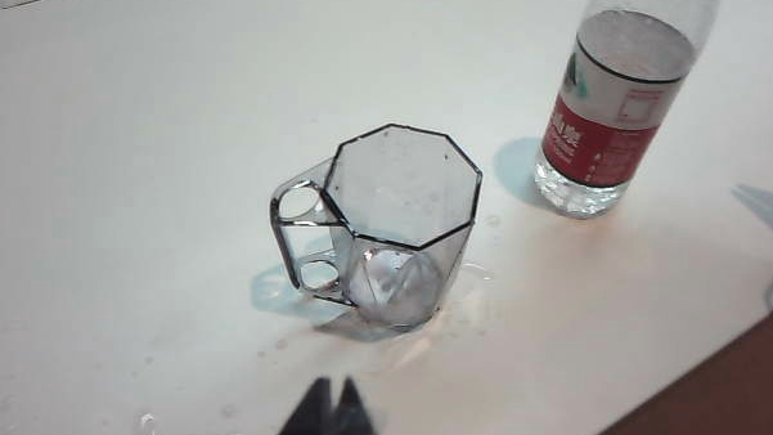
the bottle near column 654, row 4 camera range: 29 centimeters.
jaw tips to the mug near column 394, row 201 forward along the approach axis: 23 centimeters.
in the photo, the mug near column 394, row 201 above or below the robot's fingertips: Above.
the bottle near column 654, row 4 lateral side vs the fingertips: Right.
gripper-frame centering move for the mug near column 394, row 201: 1 centimeter right, 11 centimeters down.
